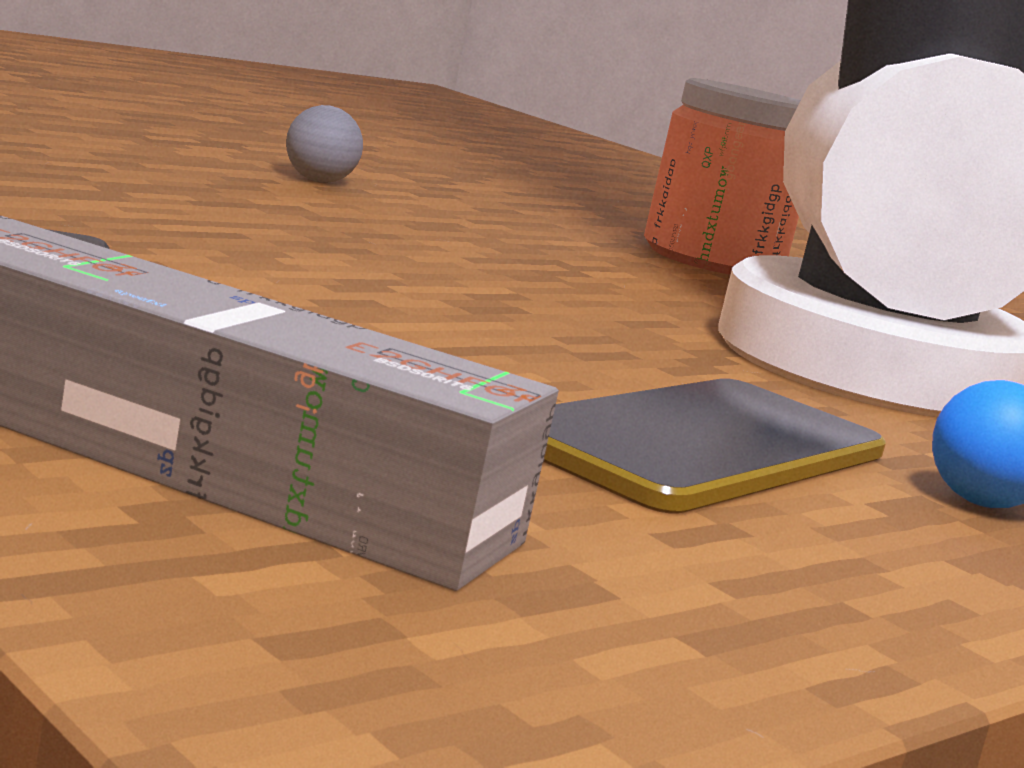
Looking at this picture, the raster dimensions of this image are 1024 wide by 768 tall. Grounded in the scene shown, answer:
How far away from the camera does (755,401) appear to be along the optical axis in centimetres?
58.5

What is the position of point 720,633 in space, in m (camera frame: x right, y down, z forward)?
(0.051, 0.061, 0.390)

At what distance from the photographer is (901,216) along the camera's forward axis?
0.64 m

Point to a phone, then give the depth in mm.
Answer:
(701,443), 517 mm

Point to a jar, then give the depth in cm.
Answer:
(723, 178), 86.4 cm

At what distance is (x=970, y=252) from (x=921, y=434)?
0.261 ft

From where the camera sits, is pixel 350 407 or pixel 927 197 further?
pixel 927 197

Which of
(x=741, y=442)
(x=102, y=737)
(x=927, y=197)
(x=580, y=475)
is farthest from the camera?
(x=927, y=197)

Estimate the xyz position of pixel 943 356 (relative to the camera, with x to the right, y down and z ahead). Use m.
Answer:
(0.174, -0.011, 0.644)

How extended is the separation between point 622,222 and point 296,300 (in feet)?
1.30

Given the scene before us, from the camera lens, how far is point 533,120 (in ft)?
4.78

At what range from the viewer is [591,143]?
137.3cm

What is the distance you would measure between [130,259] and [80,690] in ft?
0.57

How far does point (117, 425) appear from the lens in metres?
0.41

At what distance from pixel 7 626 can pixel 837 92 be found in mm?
465

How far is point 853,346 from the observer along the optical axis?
2.125 feet

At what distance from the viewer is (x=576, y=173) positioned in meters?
1.16

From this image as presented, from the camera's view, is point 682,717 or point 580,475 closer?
point 682,717

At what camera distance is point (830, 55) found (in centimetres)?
369.6
